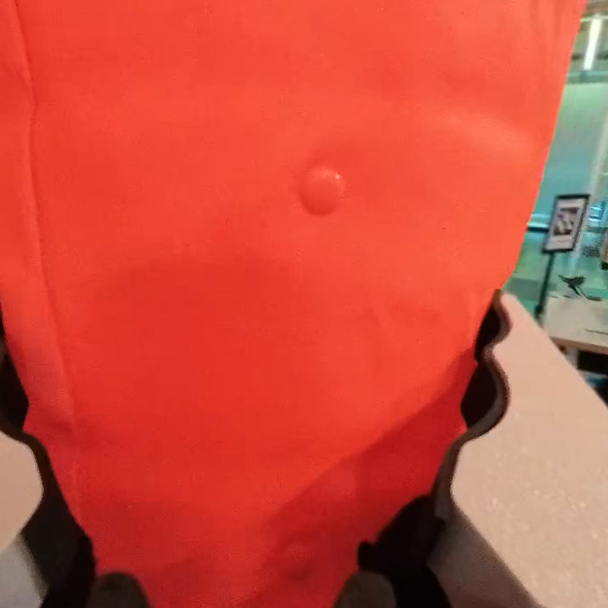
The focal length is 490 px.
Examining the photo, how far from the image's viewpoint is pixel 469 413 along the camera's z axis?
0.351 ft

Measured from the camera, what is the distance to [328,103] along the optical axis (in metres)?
0.087

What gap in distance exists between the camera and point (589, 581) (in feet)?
0.208

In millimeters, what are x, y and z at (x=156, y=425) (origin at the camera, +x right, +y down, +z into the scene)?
(-33, 27, 101)

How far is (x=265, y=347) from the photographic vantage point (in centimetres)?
9.8

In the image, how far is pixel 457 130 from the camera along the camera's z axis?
0.094 m

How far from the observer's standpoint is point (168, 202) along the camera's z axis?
0.287ft

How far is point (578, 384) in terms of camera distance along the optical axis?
98mm

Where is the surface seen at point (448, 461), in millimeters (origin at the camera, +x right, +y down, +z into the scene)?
(22, 25, 78)

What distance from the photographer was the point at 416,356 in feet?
0.350

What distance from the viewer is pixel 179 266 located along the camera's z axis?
91 mm
